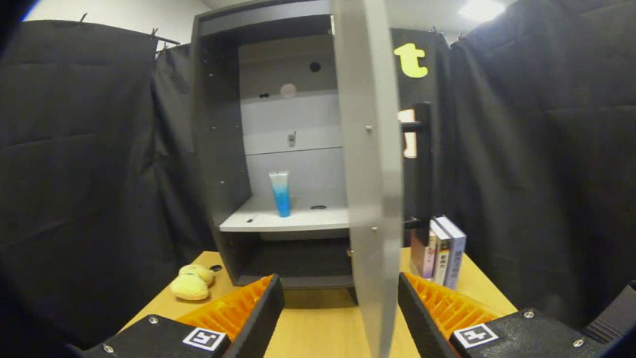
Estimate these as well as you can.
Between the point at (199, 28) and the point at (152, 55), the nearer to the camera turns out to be the point at (199, 28).
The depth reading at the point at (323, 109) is 29.8 in.
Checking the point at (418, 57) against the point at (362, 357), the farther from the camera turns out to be the point at (418, 57).
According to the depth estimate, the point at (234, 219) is 24.3 in from the camera.
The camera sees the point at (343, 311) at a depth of 23.5 in.
